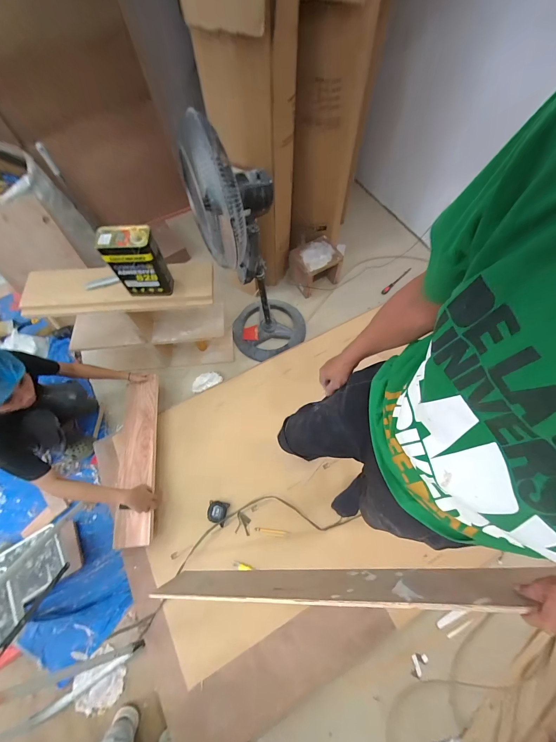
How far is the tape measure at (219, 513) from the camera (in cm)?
121.5
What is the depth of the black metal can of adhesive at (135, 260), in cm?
100.6
